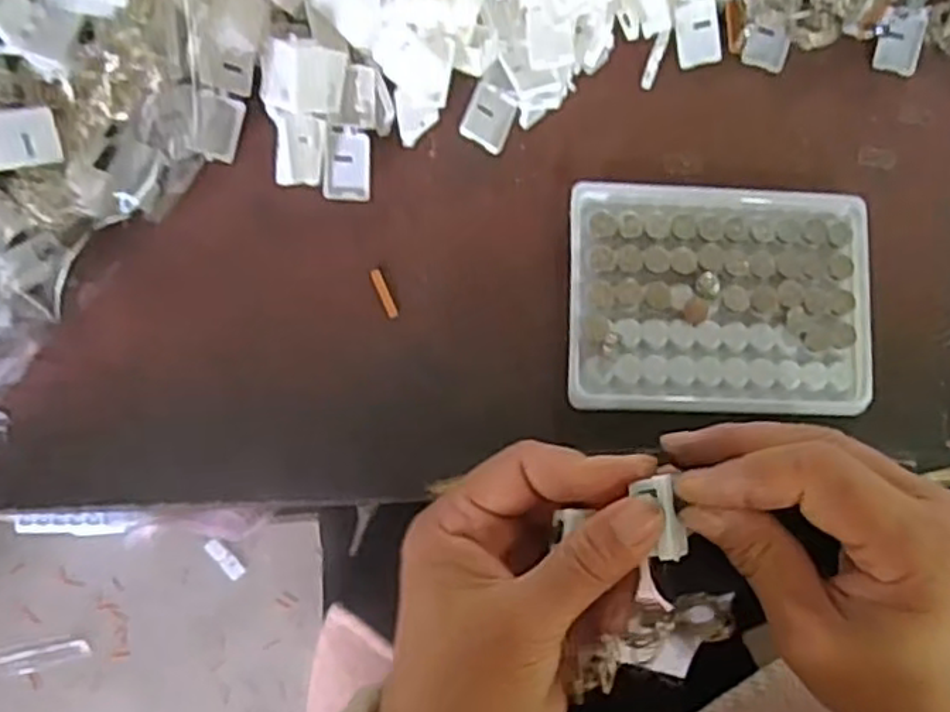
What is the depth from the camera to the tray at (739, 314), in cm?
37.6
